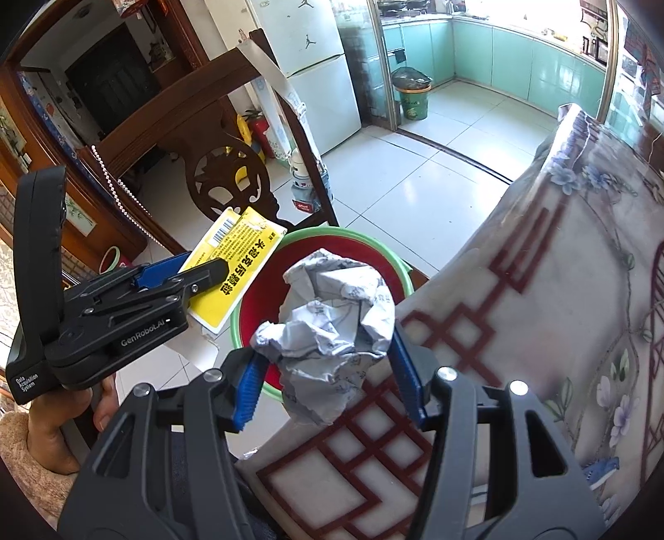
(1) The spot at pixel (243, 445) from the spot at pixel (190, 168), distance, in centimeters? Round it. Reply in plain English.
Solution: Measured in 3D, the distance from the spot at pixel (243, 445) to the spot at pixel (190, 168) is 100 centimeters.
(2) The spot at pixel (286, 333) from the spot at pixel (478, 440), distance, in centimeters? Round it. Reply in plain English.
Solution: Measured in 3D, the distance from the spot at pixel (286, 333) to the spot at pixel (478, 440) is 17 centimeters.
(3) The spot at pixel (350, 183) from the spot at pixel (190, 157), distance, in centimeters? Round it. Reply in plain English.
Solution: Measured in 3D, the distance from the spot at pixel (350, 183) to the spot at pixel (190, 157) is 111 centimeters.
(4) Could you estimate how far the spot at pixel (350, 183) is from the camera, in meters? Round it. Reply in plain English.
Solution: From where the picture was taken, the spot at pixel (350, 183) is about 1.42 meters away.
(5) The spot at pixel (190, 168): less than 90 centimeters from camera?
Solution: yes
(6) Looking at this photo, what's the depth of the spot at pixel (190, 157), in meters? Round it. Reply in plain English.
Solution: Seen from the camera, the spot at pixel (190, 157) lies at a depth of 0.41 meters.
